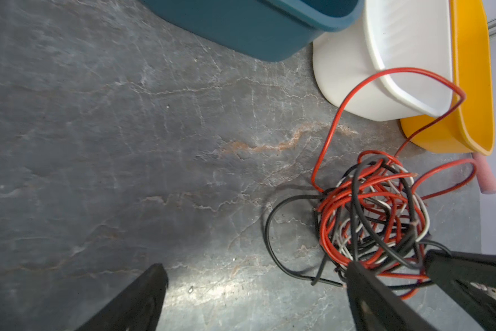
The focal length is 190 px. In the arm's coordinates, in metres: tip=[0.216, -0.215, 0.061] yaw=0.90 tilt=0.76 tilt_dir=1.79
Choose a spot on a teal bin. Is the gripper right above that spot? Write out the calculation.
Teal bin: at (266, 28)
Going straight down, the gripper lands at: (214, 248)
Error right in the picture: about 0.015 m
Error up in the picture: about 0.133 m
Picture right, in the arm's axes = (cos(yaw), sin(yaw)) = (cos(0.90), sin(0.90)) = (0.622, 0.783)
Picture up, in the arm's axes = (-sin(yaw), cos(yaw)) = (-0.783, 0.622)
Move = error right * picture right + error up * picture up = 0.015 * (0.622, 0.783) + 0.133 * (-0.783, 0.622) = (-0.095, 0.094) m
Goal = tip + move = (0.216, -0.215) + (-0.095, 0.094) = (0.121, -0.121) m
Distance to move = sqrt((-0.095)^2 + 0.094^2) = 0.134 m
Lined up (within 0.02 m)? 0.134 >= 0.02, so no
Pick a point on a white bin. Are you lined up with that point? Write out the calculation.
White bin: at (399, 34)
Going straight down, the gripper lands at: (214, 248)
Error right in the picture: about 0.238 m
Error up in the picture: about 0.227 m
Picture right, in the arm's axes = (cos(yaw), sin(yaw)) = (cos(0.90), sin(0.90)) = (0.622, 0.783)
Picture up, in the arm's axes = (-sin(yaw), cos(yaw)) = (-0.783, 0.622)
Move = error right * picture right + error up * picture up = 0.238 * (0.622, 0.783) + 0.227 * (-0.783, 0.622) = (-0.030, 0.328) m
Goal = tip + move = (0.216, -0.215) + (-0.030, 0.328) = (0.186, 0.113) m
Distance to move = sqrt((-0.030)^2 + 0.328^2) = 0.329 m
Lined up (within 0.02 m)? 0.329 >= 0.02, so no
